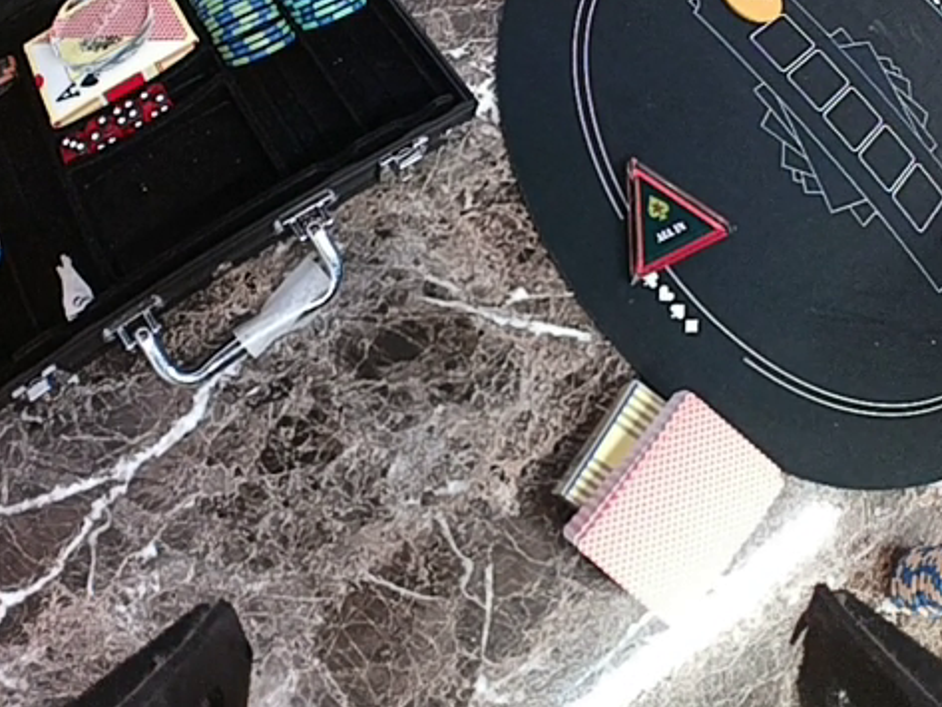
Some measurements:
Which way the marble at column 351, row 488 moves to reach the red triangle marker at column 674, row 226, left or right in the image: right.
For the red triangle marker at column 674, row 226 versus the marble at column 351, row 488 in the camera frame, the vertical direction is up.
